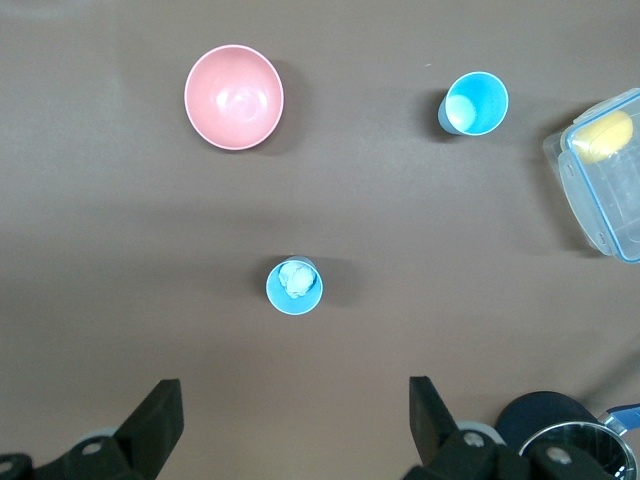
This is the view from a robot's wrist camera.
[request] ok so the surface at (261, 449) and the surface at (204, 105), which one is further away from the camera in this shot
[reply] surface at (261, 449)
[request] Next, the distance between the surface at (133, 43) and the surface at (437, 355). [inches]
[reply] 25.8
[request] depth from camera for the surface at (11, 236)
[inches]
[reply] 24.1
